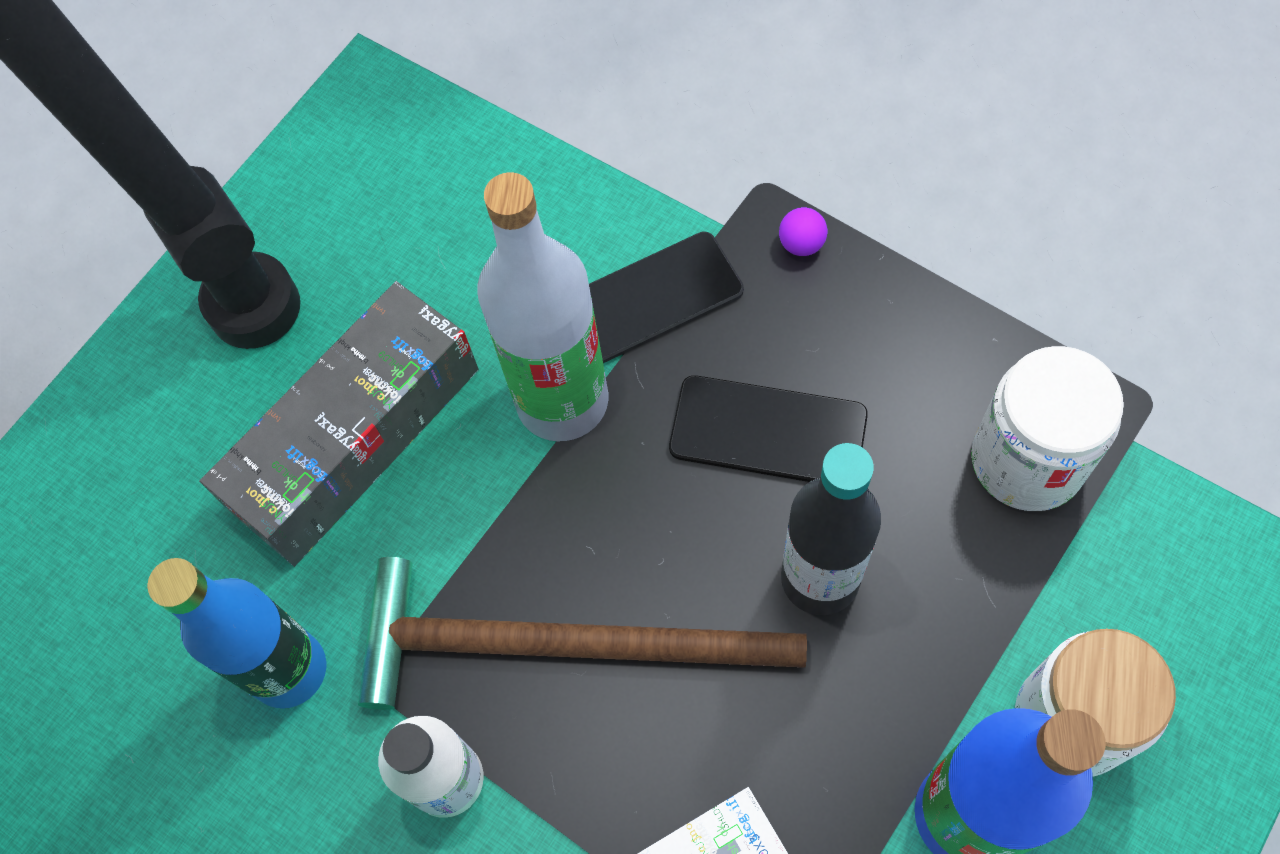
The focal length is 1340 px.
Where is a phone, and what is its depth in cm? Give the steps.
Position in the image: (761, 427)
Endpoints: (761, 473), (775, 388)
Size in the image = sqrt((775 - 761)^2 + (473 - 388)^2) = 86 px
Actual size ≈ 7.2 cm
Distance from the camera = focal length * actual size / size in the image = 1340 * 7.2 / 86 = 112.2 cm
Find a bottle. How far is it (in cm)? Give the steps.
Position in the image: (430, 767)
Endpoints: (401, 797), (460, 738)
Size in the image = sqrt((460 - 401)^2 + (797 - 738)^2) = 83 px
Actual size ≈ 5.3 cm
Distance from the camera = focal length * actual size / size in the image = 1340 * 5.3 / 83 = 85.6 cm
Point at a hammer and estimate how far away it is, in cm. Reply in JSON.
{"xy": [542, 639], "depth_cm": 97.9}
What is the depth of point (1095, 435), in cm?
91.8
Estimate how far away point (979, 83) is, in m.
2.073
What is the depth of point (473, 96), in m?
1.205
